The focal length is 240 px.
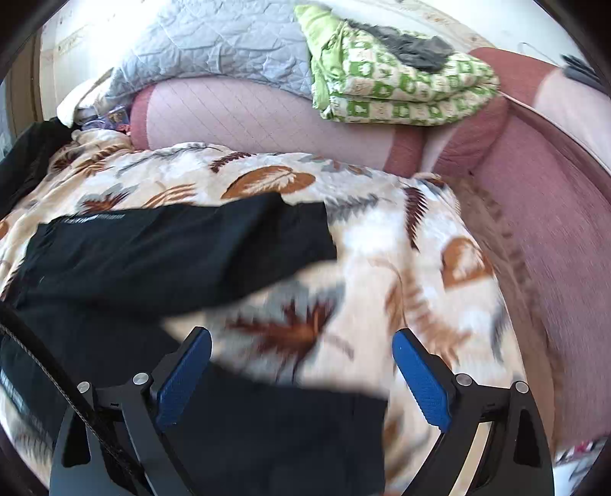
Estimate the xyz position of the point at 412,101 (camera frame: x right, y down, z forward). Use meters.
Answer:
(0.226, -0.331, 0.359)

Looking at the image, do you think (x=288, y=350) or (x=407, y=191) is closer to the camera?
(x=288, y=350)

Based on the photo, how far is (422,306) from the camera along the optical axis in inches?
10.66

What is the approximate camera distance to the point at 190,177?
0.36 meters

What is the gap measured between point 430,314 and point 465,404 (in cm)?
24.1

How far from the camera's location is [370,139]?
18.17 inches

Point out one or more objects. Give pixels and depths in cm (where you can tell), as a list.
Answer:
- pants (172, 248): 25.1 cm
- folded green patterned cloth (401, 88): 31.1 cm
- grey quilt (214, 46)

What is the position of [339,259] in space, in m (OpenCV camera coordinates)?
(0.046, -0.004, 0.292)

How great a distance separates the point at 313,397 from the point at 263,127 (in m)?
0.51

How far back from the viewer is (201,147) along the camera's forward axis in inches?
17.29

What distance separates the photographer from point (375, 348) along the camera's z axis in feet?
0.69

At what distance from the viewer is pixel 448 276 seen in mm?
311

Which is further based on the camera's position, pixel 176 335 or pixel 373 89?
pixel 373 89

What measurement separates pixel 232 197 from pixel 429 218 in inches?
14.05

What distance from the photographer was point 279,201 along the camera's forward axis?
1.045 ft

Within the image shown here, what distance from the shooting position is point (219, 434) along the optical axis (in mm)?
143

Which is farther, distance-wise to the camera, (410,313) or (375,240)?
(375,240)

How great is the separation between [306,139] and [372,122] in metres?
0.15
